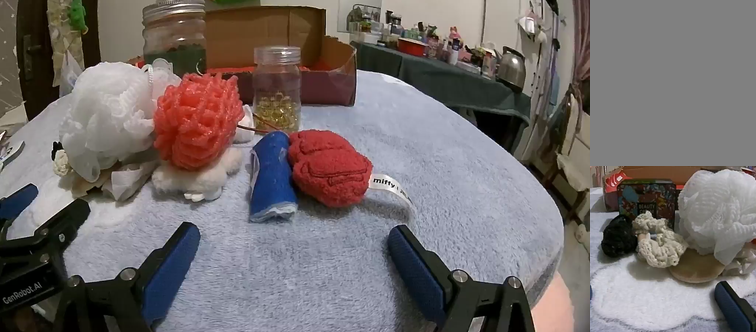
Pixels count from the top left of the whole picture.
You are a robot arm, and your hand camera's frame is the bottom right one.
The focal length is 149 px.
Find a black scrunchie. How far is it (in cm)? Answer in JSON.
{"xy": [617, 239], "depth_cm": 13.5}
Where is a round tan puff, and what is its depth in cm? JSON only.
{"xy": [696, 265], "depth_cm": 11.6}
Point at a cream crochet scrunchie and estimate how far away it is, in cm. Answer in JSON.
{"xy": [659, 242], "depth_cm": 12.9}
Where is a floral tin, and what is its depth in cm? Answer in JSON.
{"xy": [646, 203], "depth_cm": 16.9}
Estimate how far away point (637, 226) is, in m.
0.153
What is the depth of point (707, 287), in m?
0.111
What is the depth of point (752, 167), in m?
1.062
